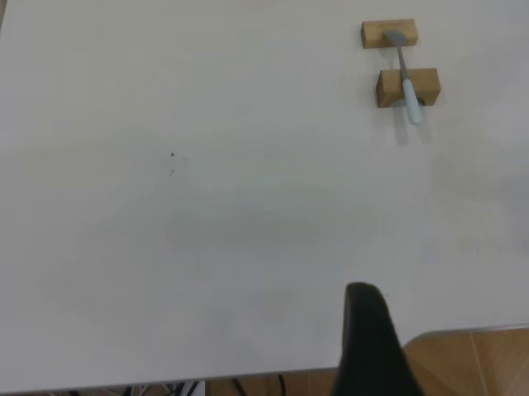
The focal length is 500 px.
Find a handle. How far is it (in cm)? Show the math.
Location: (414, 110)
Edges: (408, 78), (417, 125)
Size in pixels = sqrt((417 - 408)**2 + (125 - 78)**2) = 48 px
True size ~ 5.2 cm
Depth = focal length * true size / size in pixels = 500 * 5.2 / 48 = 54.2 cm
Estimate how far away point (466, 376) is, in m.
1.148
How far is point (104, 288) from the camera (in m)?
0.487
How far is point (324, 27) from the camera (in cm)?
62.1
